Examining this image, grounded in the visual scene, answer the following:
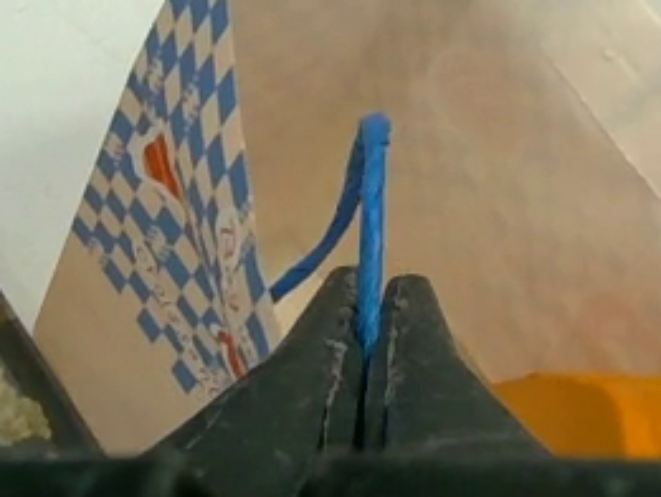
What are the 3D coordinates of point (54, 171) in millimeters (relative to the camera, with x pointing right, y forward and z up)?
(-144, 537, 41)

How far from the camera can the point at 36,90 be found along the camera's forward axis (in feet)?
1.83

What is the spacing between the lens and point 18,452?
0.46m

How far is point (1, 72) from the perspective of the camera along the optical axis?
557mm

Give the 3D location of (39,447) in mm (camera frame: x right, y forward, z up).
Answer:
(-129, 462, -88)

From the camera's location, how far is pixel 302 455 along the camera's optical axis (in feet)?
0.27

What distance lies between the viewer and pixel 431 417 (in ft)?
0.30

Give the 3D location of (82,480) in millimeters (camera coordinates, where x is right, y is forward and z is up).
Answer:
(-9, 36, -8)

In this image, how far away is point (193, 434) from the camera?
9.0cm

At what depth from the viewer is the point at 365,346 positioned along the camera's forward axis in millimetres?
115

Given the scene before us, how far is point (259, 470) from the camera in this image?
0.258ft

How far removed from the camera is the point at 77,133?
21.77 inches
